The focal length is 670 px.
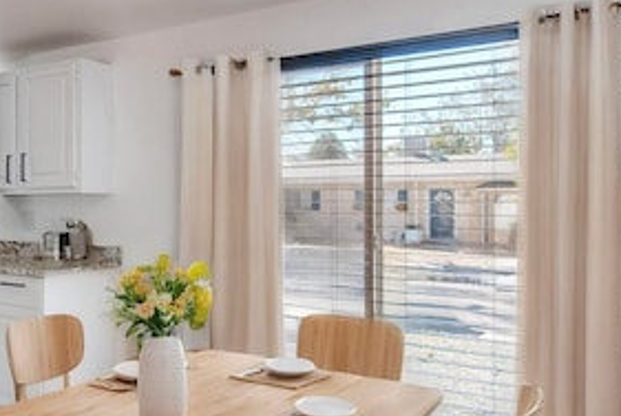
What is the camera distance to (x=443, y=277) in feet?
10.1

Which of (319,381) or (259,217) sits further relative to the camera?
(259,217)

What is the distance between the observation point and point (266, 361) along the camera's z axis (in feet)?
7.58

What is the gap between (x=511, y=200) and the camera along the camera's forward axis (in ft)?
9.62

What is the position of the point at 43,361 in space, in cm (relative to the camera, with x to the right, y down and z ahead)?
(-96, 55, 228)

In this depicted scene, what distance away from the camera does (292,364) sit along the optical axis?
2.23 metres

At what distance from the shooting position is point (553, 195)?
2786mm

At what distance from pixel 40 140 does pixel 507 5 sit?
2591mm

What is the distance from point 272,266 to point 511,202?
111cm

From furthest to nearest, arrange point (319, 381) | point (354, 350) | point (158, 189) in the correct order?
point (158, 189)
point (354, 350)
point (319, 381)

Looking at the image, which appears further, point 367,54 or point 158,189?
point 158,189

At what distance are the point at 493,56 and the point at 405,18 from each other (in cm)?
42

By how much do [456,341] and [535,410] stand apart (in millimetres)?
1620

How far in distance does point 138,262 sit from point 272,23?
1544 millimetres

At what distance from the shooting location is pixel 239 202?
341cm

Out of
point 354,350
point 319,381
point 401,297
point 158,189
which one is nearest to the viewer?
point 319,381

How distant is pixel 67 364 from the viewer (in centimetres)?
238

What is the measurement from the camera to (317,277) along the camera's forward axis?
3.36 m

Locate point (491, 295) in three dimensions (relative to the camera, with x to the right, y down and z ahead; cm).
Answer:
(74, 37, 297)

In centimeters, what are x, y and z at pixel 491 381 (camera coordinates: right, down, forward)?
(75, 74, 299)

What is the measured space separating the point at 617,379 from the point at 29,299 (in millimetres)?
2737

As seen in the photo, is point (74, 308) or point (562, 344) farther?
point (74, 308)

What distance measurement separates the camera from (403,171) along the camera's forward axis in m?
3.16
